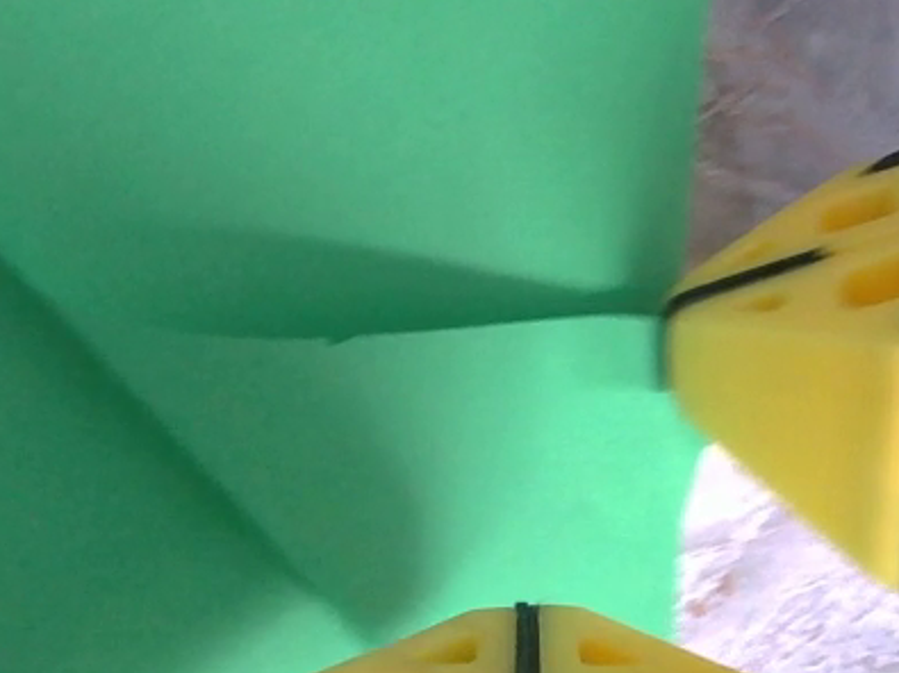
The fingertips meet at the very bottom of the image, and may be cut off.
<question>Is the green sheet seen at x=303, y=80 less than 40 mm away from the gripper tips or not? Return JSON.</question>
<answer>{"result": false}</answer>
